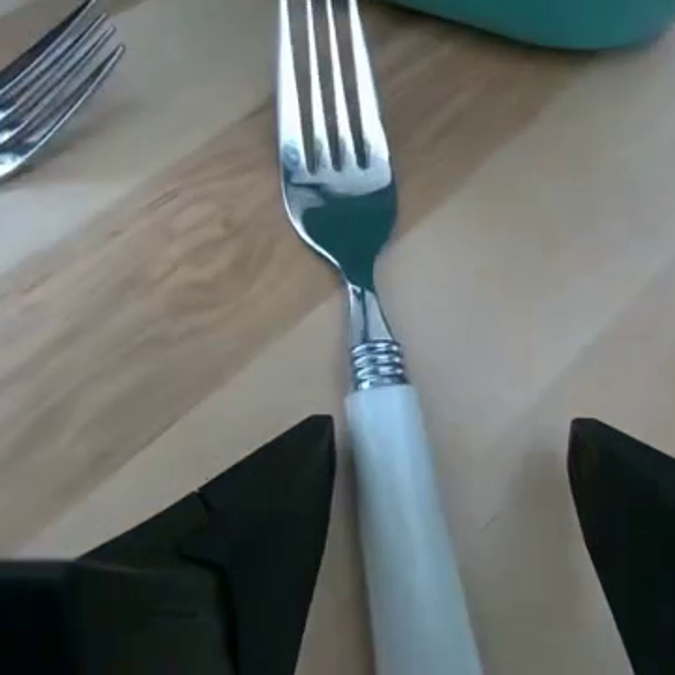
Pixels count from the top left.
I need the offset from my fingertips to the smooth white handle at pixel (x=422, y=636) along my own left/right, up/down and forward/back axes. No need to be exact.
Left 0 in / down 1 in / back 1 in.
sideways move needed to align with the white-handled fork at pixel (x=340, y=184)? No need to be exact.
Left 1 in.
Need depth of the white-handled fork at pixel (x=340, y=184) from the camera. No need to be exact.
5 in.
